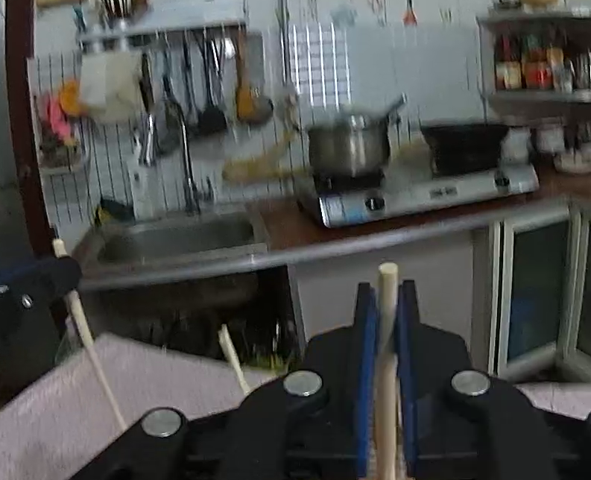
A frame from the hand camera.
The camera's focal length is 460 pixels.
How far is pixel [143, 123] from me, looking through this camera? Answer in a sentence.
Pixel [143, 123] appears at a camera distance of 59.2 inches.
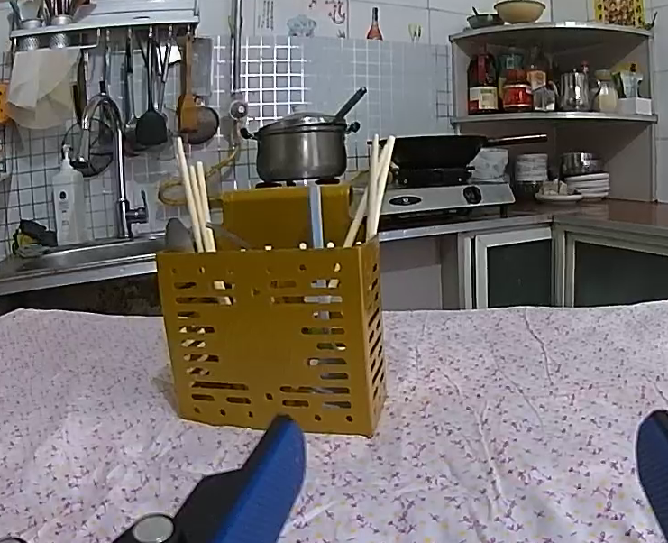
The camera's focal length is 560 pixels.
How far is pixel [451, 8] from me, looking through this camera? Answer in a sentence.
Pixel [451, 8] appears at a camera distance of 77.6 inches.
